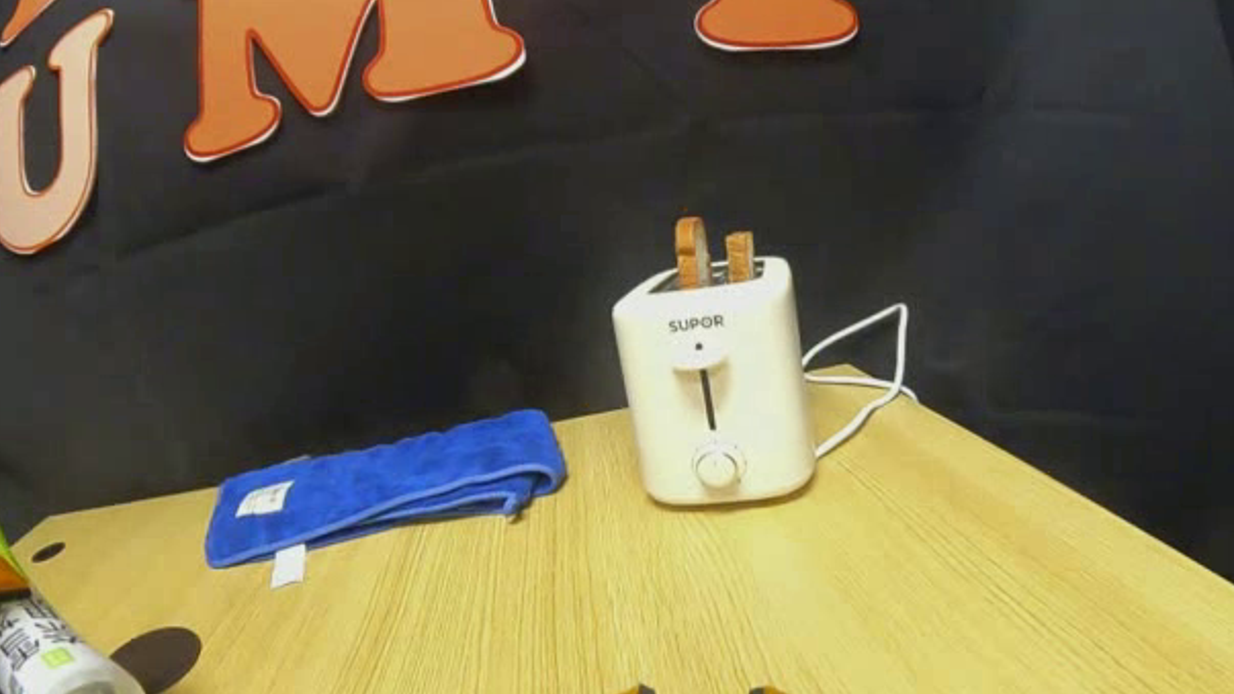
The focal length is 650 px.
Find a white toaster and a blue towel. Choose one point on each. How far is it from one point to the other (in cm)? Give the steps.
White toaster: pixel (711, 353), depth ≈ 42.0 cm
Blue towel: pixel (465, 469), depth ≈ 54.1 cm
Difference across the image ≈ 23.0 cm
Depth difference = 54.1 − 42.0 = 12.1 cm
Straight-line distance = √(difference across the image² + depth difference²) = √(23.0² + 12.1²) = 26.0 cm
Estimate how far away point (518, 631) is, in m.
0.347
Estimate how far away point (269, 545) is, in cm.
47.2
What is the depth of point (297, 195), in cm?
52.4
